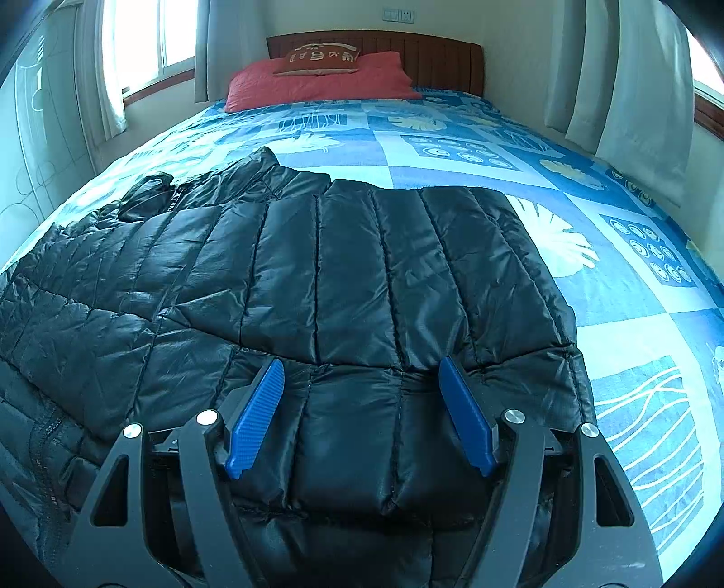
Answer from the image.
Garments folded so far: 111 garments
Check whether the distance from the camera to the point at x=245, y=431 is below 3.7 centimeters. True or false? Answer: False.
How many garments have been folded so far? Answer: 111 garments
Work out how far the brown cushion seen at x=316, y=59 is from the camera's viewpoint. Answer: 82.7 centimeters.
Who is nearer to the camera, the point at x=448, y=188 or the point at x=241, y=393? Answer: The point at x=241, y=393 is closer.
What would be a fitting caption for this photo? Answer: A robot gripper with blue finger pads reaches toward a black puffer jacket laid out on a bed.
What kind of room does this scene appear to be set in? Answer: It appears to be a bedroom, with curtained windows on both sides.
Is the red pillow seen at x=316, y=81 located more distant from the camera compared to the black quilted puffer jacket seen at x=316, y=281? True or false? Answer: True.
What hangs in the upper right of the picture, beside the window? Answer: A pale curtain
